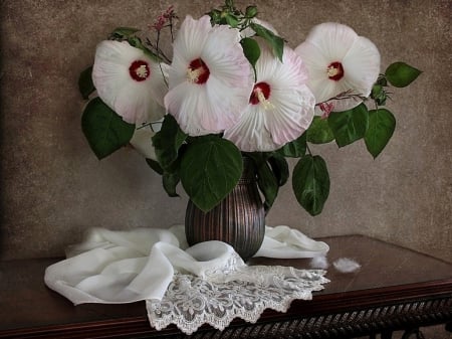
The scene depth at the white hibiscus flower at x=208, y=77 is 1.3 m.
The direct distance between the white feather at x=346, y=265 and the brown vase at x=231, y=217 works out to 0.2 m.
